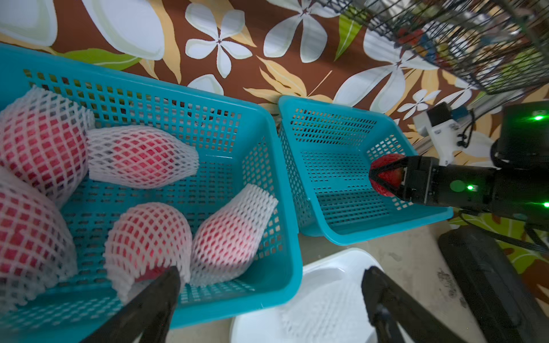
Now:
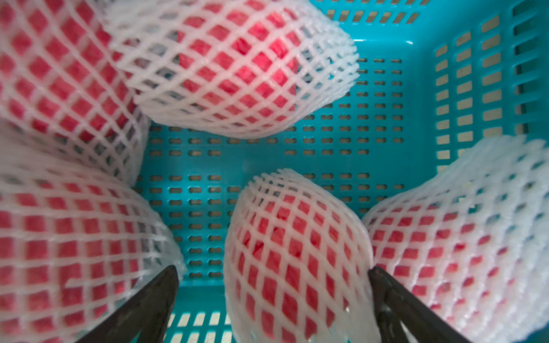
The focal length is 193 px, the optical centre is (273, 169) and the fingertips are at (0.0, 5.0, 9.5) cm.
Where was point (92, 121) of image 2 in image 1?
[54, 170]
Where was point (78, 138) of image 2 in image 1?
[41, 177]
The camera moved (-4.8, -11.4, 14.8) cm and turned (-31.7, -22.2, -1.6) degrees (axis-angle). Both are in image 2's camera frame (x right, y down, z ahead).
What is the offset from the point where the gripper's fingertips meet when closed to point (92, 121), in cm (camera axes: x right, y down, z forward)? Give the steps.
In image 1: (54, 170)
Lens distortion: small
Corrected for the turn = (54, 170) rotated by (31.7, 22.2, 1.6) degrees = (161, 63)
Shift in x = 161 - 92 = 69 px
Pixels from centre = 161 - 273 = -112 px
Depth = (focal length × move right - pixels from centre × move ahead) / shift = (193 × (-4.8) - (-112) × 14.8) / 69 = (-926.4 - (-1657.6)) / 69 = 731.2 / 69 = 10.6 cm
Right of the camera = (x - centre x) × depth / focal length = (92 - 273) × 10.6 / 193 = -9.9 cm
Down from the camera = (y - centre y) × depth / focal length = (121 - 169) × 10.6 / 193 = -2.6 cm
From the fingertips = (right, down, depth) - fingertips = (-9.9, -2.6, 10.6) - (0.0, 5.0, 9.5) = (-9.9, -7.6, 1.1) cm
Between the fingers? no
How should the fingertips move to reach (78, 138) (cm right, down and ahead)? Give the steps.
In image 1: (41, 177)
Lens distortion: small
Corrected for the turn = (41, 177) rotated by (31.7, 22.2, 1.6) degrees = (155, 70)
Shift in x = 155 - 78 = 77 px
Pixels from centre = 155 - 273 = -118 px
Depth = (focal length × move right - pixels from centre × move ahead) / shift = (193 × (-4.8) - (-118) × 14.8) / 77 = (-926.4 - (-1746.4)) / 77 = 820 / 77 = 10.6 cm
Right of the camera = (x - centre x) × depth / focal length = (78 - 273) × 10.6 / 193 = -10.7 cm
Down from the camera = (y - centre y) × depth / focal length = (138 - 169) × 10.6 / 193 = -1.7 cm
From the fingertips = (right, down, depth) - fingertips = (-10.7, -1.7, 10.6) - (0.0, 5.0, 9.5) = (-10.7, -6.7, 1.1) cm
Between the fingers? no
